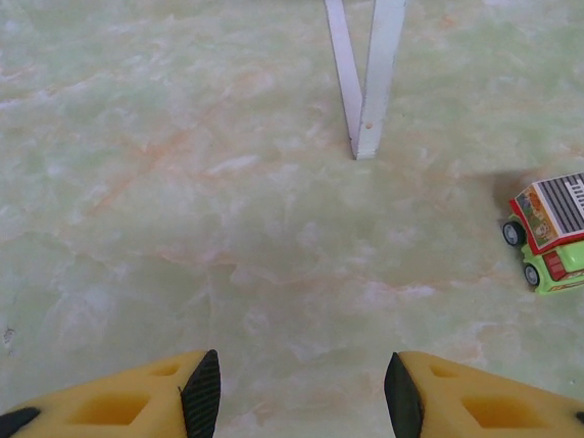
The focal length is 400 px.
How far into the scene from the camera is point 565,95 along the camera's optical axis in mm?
243

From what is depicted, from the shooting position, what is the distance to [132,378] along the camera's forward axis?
0.246 ft

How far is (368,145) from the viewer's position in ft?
0.707

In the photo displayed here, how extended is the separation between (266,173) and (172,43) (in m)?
0.124

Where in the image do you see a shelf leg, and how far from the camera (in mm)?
[382, 68], 166 mm

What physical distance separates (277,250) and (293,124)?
0.081 meters

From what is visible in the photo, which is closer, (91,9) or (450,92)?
(450,92)

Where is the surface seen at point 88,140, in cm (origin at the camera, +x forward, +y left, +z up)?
(24.8, 12.6, 4.8)

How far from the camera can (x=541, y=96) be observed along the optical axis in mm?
243

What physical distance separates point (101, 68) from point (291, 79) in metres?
0.129

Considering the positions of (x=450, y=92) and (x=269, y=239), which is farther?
(x=450, y=92)

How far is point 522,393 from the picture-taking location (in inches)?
2.69

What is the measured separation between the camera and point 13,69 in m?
0.274

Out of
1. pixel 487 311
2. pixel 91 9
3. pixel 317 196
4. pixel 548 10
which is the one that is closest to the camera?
pixel 487 311

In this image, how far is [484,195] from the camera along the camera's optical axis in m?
0.220

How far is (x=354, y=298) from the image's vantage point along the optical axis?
20.3 centimetres

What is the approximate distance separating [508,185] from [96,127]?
0.249 m

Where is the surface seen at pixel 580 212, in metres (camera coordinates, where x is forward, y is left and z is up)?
(0.175, -0.129, 0.003)
